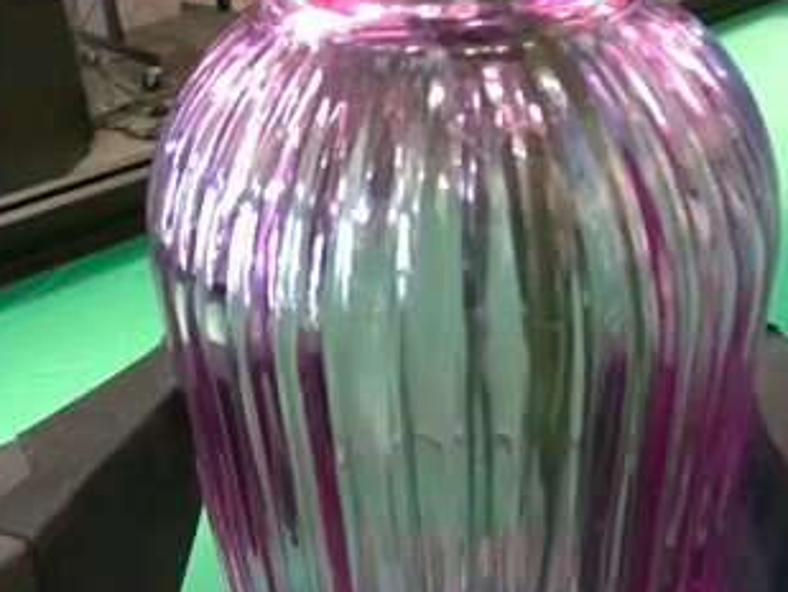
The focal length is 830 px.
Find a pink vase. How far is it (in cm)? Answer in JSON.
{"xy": [460, 218], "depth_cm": 6.7}
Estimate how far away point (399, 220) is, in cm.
6.7
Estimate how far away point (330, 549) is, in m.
0.080
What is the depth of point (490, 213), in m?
0.067
